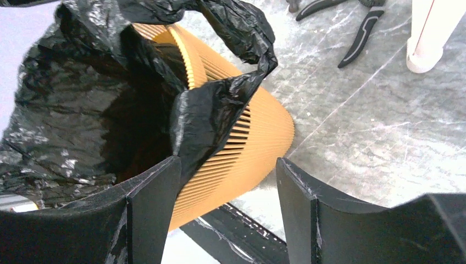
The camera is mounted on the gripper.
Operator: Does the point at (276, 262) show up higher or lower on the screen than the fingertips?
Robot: lower
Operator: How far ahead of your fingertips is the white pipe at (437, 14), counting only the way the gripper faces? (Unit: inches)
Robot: around 4.9 inches
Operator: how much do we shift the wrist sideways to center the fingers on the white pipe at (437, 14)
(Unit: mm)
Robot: right: 176 millimeters
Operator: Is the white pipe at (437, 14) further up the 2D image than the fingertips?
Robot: yes
